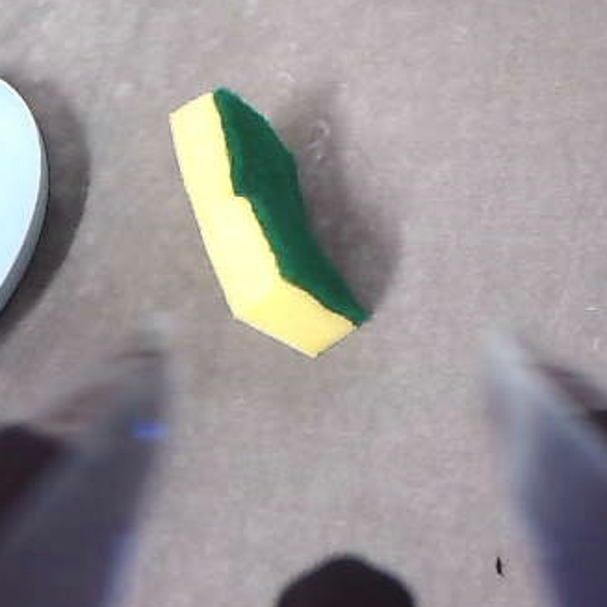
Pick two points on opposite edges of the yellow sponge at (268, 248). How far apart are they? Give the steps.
Real span ≈ 11.7 cm
Endpoints: (198, 99), (318, 353)
Apparent span = √((318 − 198)² + (353 − 99)²) = 281 px
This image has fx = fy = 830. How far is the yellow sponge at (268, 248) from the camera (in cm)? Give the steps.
Distance = focal length × real span ÷ apparent span = 830 × 11.7 ÷ 281 = 34.6 cm
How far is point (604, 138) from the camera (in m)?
0.355
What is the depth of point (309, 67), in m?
0.426
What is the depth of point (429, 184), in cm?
37.4
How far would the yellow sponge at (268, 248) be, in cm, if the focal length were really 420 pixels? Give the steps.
Distance = focal length × real span ÷ apparent span = 420 × 11.7 ÷ 281 = 17.5 cm
